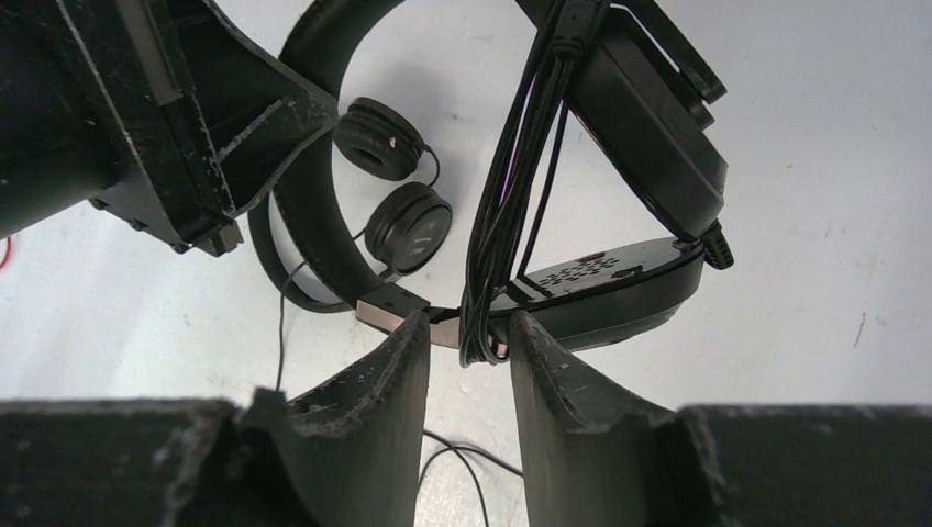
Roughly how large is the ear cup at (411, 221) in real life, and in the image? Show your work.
True span ≈ 6.2 cm
Edge pixels: (382, 260), (435, 192)
Span in pixels = √((435 - 382)² + (260 - 192)²) = 86 px
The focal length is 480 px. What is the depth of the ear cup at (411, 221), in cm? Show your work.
Distance from the camera = focal length × true span / span in pixels = 480 × 6.2 / 86 = 34.6 cm
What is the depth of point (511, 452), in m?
0.368
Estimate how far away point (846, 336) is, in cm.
32.7
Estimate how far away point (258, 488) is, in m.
0.042
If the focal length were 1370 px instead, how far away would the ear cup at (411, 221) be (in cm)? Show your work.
Distance from the camera = focal length × true span / span in pixels = 1370 × 6.2 / 86 = 98.8 cm
